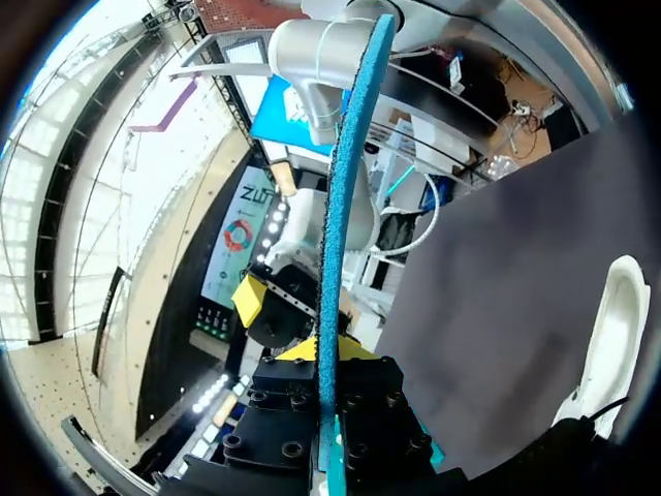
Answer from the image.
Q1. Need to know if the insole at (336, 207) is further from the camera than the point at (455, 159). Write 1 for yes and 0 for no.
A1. 0

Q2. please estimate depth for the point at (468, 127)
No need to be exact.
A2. roughly 1.4 m

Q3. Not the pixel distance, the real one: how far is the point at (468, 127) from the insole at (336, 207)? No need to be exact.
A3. roughly 2.1 m

